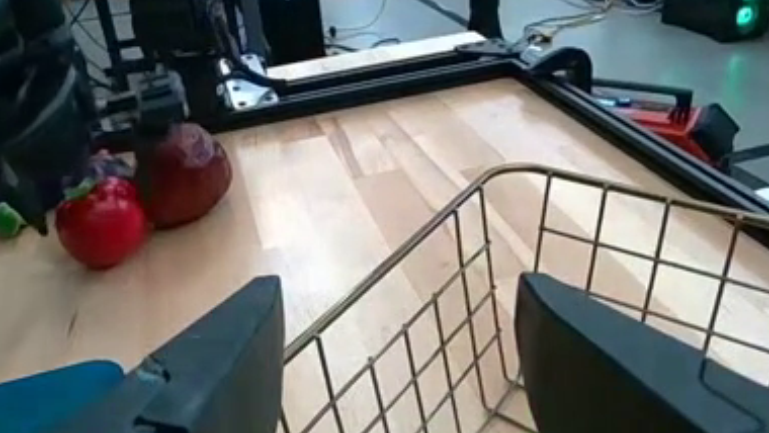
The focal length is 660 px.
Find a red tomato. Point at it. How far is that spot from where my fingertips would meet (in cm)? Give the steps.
Where the fingertips would meet: at (394, 312), depth ≈ 10.9 cm
Red tomato: at (102, 227), depth ≈ 49.7 cm
Ahead = object depth - fingertip depth = 49.7 - 10.9 = 38.8 cm
Right of the fingertips ≈ -18.4 cm
Down from the fingertips ≈ 0.2 cm
Distance = sqrt(ahead^2 + right^2 + down^2) = sqrt(38.8^2 + (-18.4)^2 + 0.2^2) = 42.9 cm
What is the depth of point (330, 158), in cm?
64.1
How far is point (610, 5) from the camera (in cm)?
371.2
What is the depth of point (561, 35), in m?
3.468
